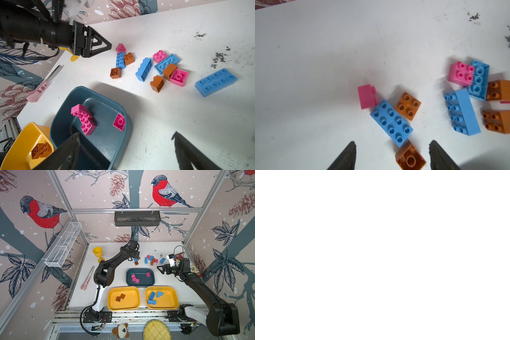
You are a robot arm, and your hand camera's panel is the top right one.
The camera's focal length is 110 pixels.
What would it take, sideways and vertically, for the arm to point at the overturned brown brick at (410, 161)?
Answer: 2.7 centimetres to the right and 8.1 centimetres down to line up with the overturned brown brick at (410, 161).
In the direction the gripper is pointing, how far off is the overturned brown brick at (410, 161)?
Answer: 3.6 centimetres in the pointing direction.
